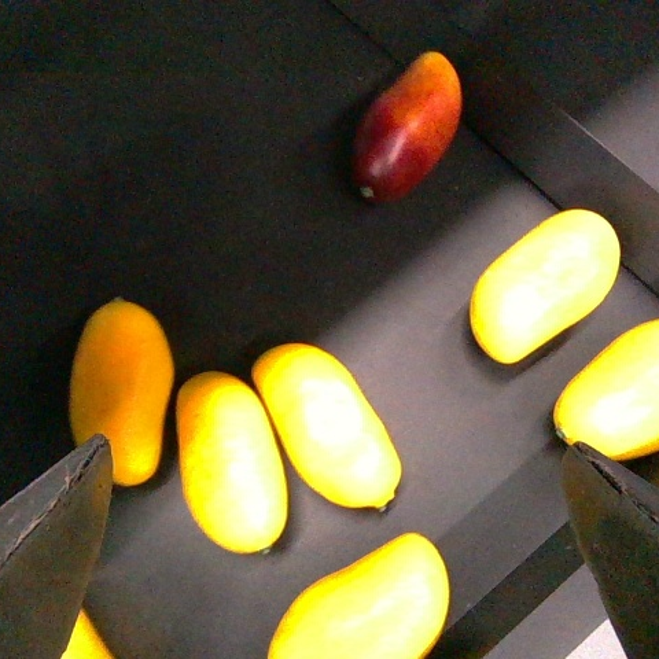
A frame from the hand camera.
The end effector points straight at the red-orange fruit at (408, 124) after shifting 2.8 inches right and 0.3 inches up.
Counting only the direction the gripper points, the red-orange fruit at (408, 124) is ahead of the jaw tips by 12.6 inches.
